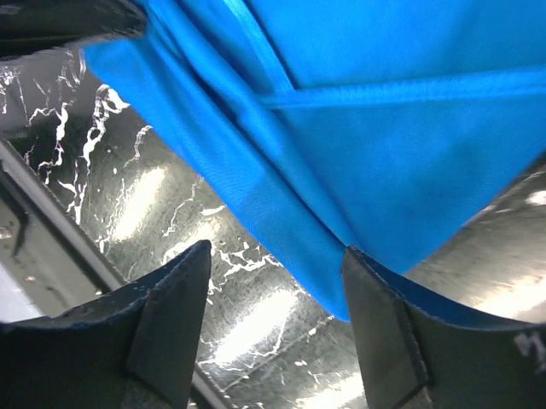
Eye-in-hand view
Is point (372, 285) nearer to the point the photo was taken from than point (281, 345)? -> Yes
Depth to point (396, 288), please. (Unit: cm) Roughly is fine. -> The distance from the camera to point (396, 288) is 9 cm.
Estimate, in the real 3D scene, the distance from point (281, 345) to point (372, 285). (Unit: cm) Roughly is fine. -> The Euclidean distance from point (281, 345) to point (372, 285) measures 15 cm.
